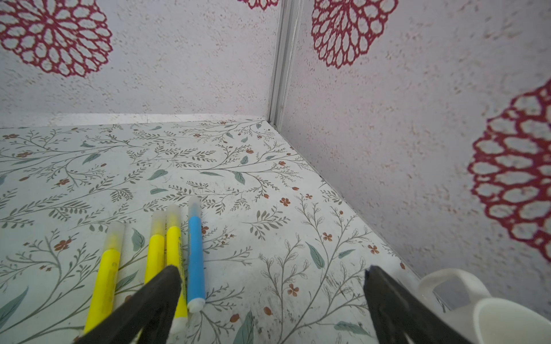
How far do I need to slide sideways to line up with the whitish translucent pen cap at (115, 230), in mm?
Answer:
left by 180 millimeters
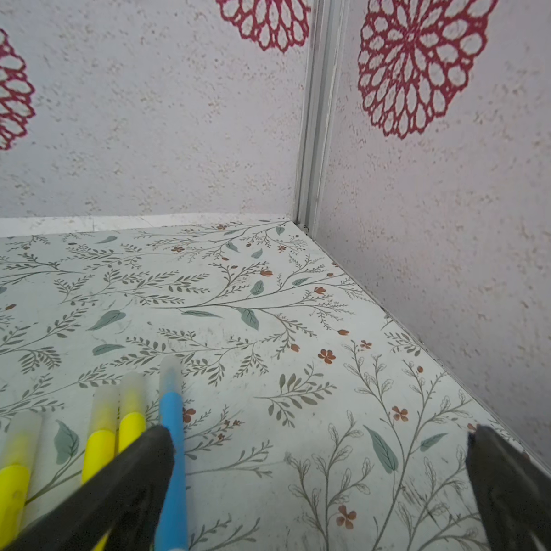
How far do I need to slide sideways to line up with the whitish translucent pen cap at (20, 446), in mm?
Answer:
left by 179 millimeters
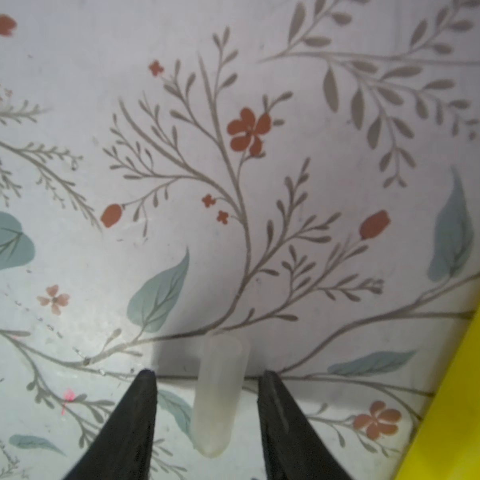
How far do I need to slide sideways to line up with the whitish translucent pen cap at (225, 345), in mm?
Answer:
right by 6 millimeters
